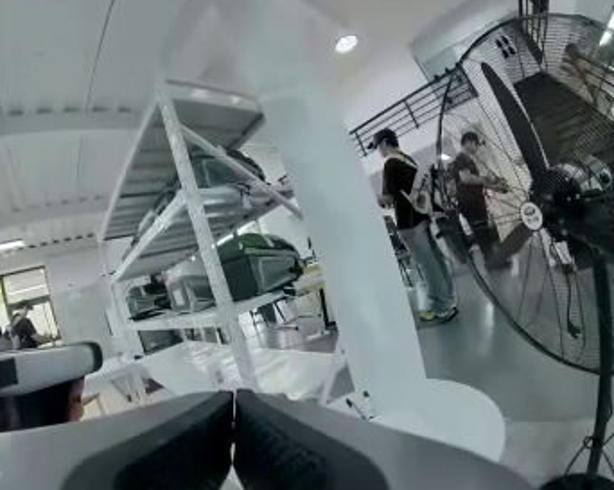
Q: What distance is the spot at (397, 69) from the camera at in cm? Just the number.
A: 535.3
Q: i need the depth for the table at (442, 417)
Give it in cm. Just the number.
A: 57.3
